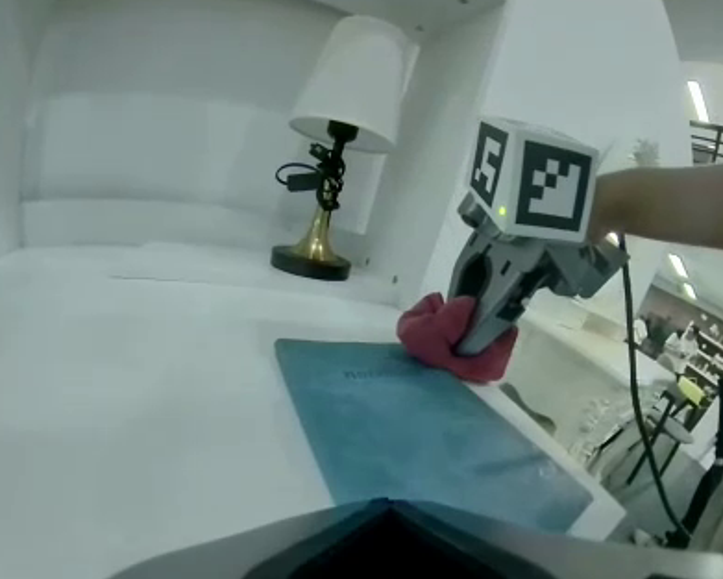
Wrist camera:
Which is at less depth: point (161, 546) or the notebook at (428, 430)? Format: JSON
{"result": "point (161, 546)"}
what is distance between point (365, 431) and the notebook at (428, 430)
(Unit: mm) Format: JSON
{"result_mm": 44}
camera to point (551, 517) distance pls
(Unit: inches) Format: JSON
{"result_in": 4.2}
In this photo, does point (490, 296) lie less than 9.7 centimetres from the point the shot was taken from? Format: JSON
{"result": false}
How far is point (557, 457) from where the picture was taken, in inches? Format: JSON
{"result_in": 6.4}
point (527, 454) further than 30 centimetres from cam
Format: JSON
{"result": false}
